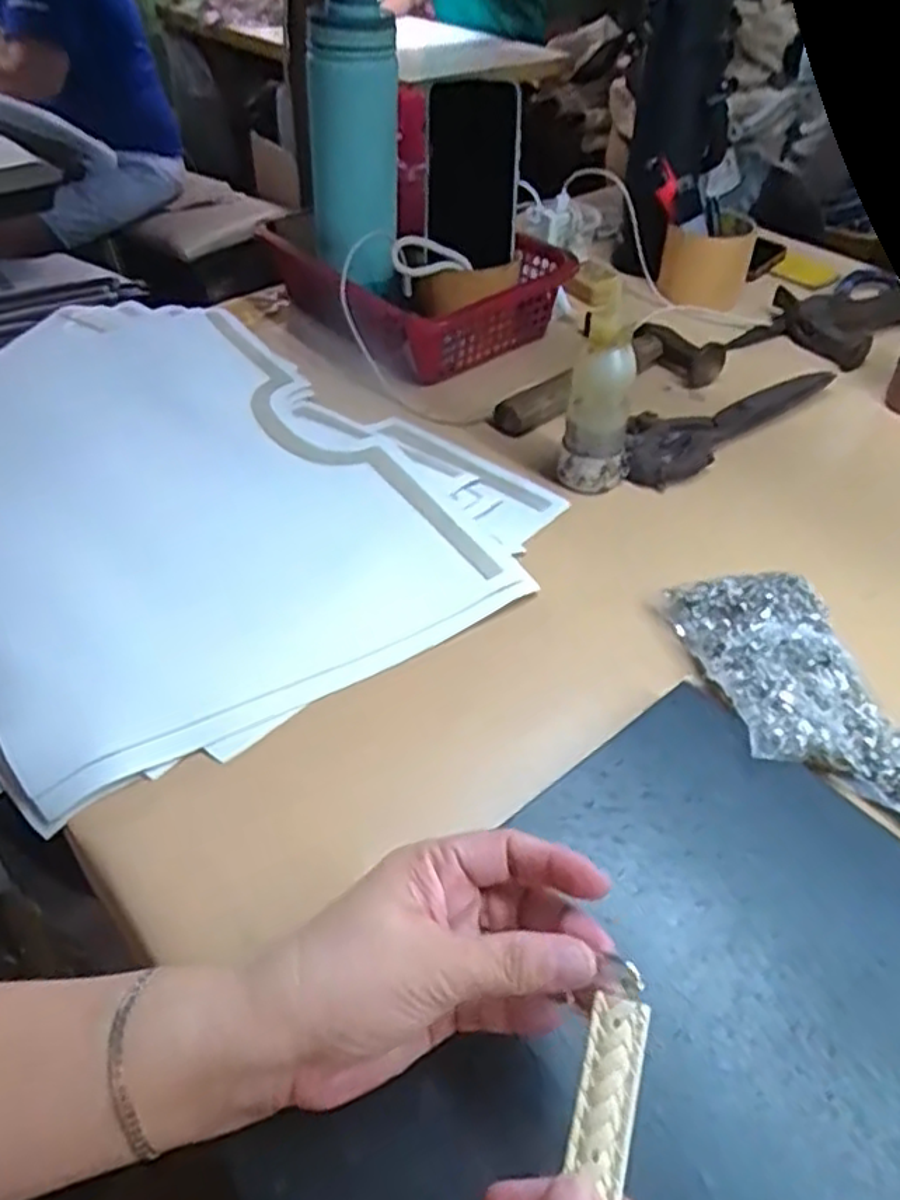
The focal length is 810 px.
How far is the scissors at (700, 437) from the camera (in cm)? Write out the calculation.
Edges: (627, 428), (835, 378)
Real size across the view ≈ 17.4 cm
Apparent size = √((835 - 627)² + (428 - 378)²) = 214 px
Distance = focal length · real size / apparent size = 810 · 17.4 / 214 = 65.9 cm
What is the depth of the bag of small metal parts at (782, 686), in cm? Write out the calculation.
Edges: (752, 574), (897, 800)
Real size across the view ≈ 14.9 cm
Apparent size = √((897 - 752)² + (800 - 574)²) = 269 px
Distance = focal length · real size / apparent size = 810 · 14.9 / 269 = 44.9 cm
